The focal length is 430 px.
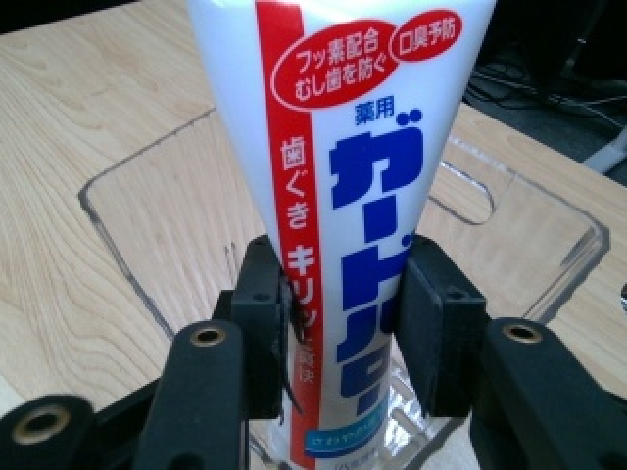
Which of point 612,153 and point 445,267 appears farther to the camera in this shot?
point 612,153

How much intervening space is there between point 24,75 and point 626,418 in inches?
17.56

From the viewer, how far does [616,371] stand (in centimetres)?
20.5

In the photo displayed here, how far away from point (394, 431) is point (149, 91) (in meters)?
0.313

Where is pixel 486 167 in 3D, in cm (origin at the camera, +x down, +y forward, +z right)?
(-4.7, 30.2, 12.2)

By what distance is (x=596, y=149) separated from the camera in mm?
1417

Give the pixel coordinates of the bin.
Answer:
(138,282)

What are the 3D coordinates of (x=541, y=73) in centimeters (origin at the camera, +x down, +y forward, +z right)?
(-61.0, 161.8, 86.0)

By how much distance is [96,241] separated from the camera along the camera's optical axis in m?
0.241

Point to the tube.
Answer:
[349, 196]

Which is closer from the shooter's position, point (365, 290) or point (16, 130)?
point (365, 290)

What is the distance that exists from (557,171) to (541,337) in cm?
27.7

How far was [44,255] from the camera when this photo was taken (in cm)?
23.3

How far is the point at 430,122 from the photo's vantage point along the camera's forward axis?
70 millimetres

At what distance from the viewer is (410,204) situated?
3.08 inches

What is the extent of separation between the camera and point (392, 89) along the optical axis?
0.064 meters

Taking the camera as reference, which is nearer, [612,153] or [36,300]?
[36,300]

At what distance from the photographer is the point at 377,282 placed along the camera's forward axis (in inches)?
3.36

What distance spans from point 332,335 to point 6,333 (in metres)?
0.191
